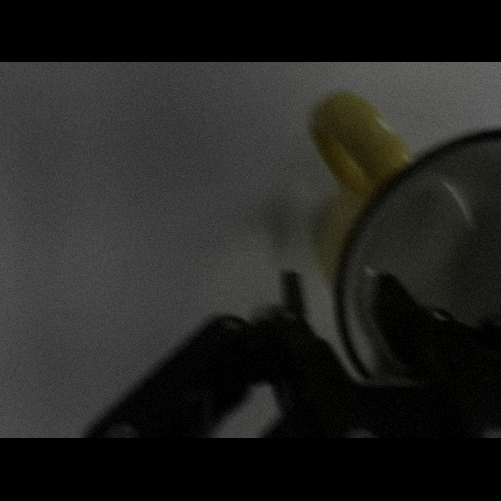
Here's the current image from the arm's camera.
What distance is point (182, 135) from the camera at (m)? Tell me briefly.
Roughly 0.180 m.

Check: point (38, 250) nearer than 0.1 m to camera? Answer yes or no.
No.

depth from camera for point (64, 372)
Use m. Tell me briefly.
Estimated at 0.205 m.

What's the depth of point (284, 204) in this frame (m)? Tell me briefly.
The depth is 0.184 m.

